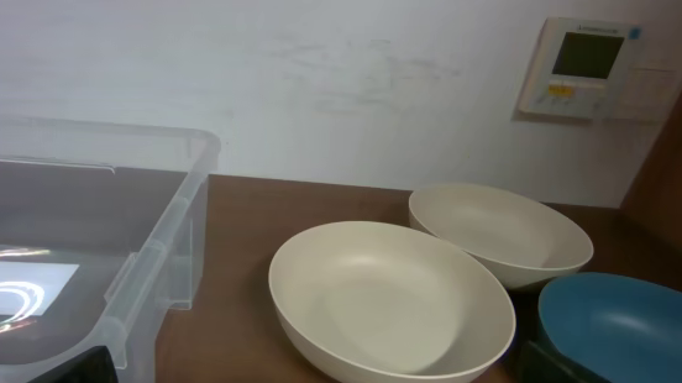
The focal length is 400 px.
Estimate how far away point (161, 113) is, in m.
0.576
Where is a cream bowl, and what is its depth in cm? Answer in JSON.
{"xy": [394, 308], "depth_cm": 37.4}
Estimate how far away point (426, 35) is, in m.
0.523
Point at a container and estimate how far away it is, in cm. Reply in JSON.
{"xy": [62, 202], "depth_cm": 37.8}
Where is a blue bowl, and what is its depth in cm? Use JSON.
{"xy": [625, 325], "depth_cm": 36.7}
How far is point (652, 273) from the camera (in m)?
0.482
